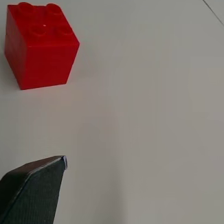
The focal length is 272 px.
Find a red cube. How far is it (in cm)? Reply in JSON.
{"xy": [39, 45], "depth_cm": 14.5}
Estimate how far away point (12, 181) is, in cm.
7.0
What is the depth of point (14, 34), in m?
0.150
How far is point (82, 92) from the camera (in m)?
0.187
